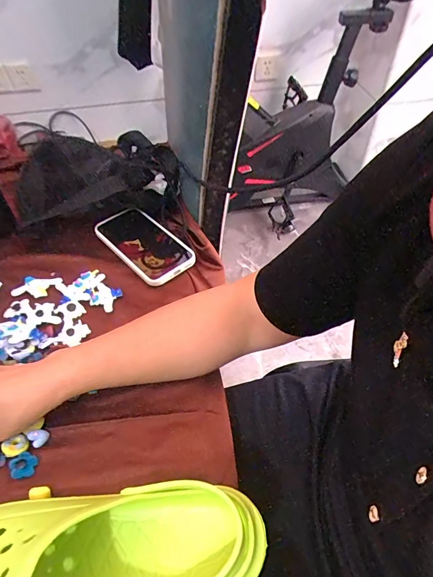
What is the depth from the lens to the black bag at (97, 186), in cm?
55.4
